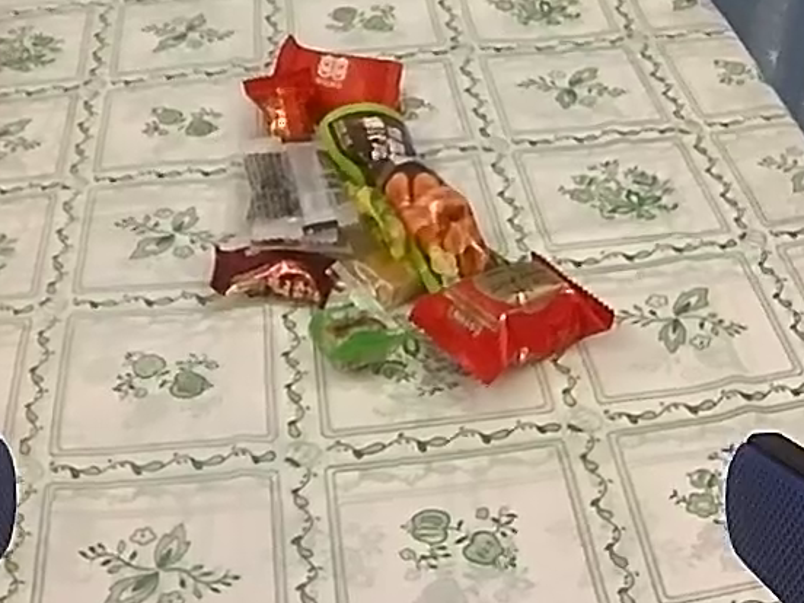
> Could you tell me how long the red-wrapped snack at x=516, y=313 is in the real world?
Estimated 6cm.
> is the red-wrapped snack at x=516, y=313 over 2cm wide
yes
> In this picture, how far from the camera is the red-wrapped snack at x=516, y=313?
That's 39cm.
